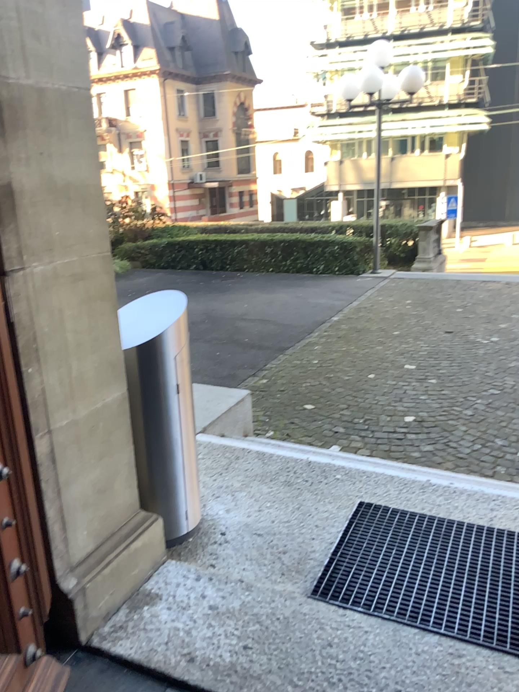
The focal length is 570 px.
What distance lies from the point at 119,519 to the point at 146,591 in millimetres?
289

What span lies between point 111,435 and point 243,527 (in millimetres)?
834

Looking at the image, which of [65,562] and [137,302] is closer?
[65,562]

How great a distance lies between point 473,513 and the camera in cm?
261

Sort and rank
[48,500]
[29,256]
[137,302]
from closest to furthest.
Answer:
[29,256] < [48,500] < [137,302]

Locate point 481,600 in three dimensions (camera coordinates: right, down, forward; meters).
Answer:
(0.80, 0.94, 2.05)

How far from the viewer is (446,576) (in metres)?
2.18

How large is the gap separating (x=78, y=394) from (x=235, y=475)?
1.33m

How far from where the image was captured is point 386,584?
215 centimetres

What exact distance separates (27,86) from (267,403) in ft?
12.1

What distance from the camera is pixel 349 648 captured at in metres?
1.86

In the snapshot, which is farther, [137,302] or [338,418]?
[338,418]

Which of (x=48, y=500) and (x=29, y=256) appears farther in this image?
(x=48, y=500)

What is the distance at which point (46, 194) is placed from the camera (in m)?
1.71

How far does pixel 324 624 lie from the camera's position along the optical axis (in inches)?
77.8

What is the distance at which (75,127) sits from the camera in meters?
1.82

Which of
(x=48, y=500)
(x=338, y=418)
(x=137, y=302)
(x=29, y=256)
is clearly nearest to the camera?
(x=29, y=256)

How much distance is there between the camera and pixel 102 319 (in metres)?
2.01

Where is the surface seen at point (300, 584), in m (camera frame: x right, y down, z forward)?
(0.16, 0.94, 2.19)

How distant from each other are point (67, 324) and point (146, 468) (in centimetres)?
78

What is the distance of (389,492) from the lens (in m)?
2.84

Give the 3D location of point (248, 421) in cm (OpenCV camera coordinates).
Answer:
(-8, 67, 458)

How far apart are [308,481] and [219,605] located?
99 cm
